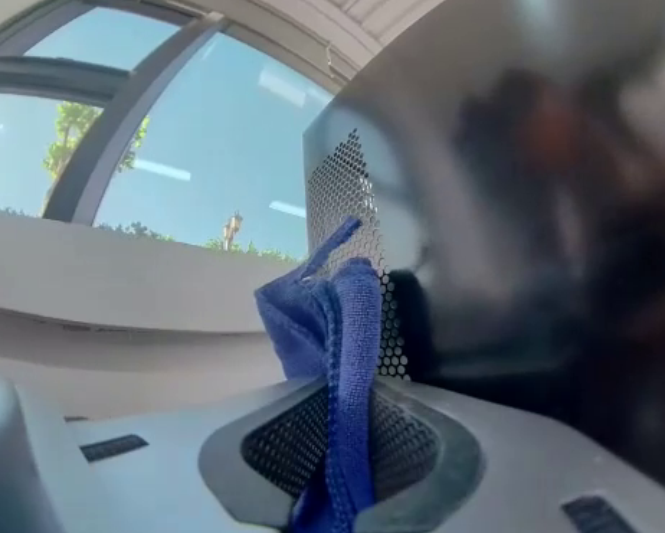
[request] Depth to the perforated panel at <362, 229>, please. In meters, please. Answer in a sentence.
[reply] The camera sees the perforated panel at <362, 229> at a depth of 0.131 meters.
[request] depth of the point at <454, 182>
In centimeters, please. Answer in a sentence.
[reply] The point at <454, 182> sits 8.4 centimeters from the camera.
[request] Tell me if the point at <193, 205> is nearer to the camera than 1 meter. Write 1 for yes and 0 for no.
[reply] 1
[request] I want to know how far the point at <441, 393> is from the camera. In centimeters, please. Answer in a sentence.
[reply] In this image, the depth of the point at <441, 393> is roughly 7.7 centimeters.
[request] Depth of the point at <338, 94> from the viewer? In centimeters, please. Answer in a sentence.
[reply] Relative to the camera, the point at <338, 94> sits at a depth of 16.7 centimeters.
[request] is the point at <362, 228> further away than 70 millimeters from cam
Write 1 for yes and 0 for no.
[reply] 1
